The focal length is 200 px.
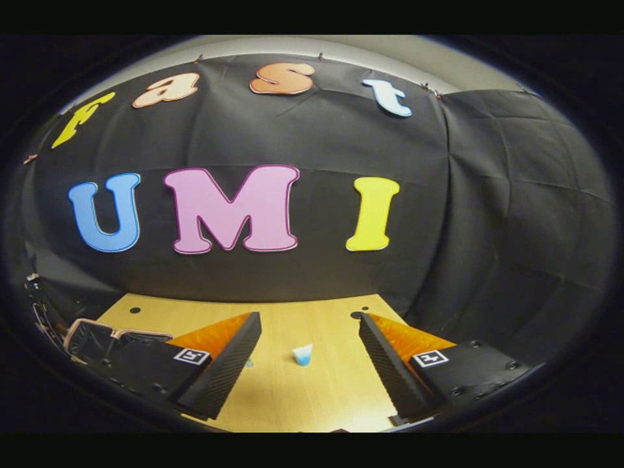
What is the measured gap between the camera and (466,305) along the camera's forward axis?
23.60 inches

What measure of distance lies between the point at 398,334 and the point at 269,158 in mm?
517

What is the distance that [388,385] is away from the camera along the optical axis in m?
0.065

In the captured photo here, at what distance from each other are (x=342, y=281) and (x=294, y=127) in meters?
0.599

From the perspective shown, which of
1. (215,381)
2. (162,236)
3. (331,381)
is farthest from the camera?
(162,236)

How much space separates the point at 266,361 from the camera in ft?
1.317

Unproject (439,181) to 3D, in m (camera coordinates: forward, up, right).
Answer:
(0.635, 0.257, 0.517)

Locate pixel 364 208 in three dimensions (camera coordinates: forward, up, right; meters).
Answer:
(0.599, 0.093, 0.166)

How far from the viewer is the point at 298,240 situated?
587 mm

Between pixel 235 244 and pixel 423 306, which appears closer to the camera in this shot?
pixel 235 244

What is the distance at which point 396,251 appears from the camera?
694 mm

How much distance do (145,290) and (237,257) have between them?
18.68 inches

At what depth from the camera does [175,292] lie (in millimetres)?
559

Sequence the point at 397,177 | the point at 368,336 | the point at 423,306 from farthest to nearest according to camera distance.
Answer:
the point at 423,306, the point at 397,177, the point at 368,336

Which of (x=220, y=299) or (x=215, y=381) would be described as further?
(x=220, y=299)

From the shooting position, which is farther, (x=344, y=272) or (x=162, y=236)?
(x=344, y=272)

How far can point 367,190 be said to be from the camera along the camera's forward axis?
0.579 meters

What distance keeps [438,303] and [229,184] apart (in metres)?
0.979

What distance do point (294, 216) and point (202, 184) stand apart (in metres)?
0.286

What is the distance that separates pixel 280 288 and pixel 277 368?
321 millimetres

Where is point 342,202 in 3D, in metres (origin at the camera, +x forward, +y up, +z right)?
(0.576, 0.107, 0.090)

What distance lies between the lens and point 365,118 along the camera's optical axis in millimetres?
498

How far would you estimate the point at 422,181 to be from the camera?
24.27 inches
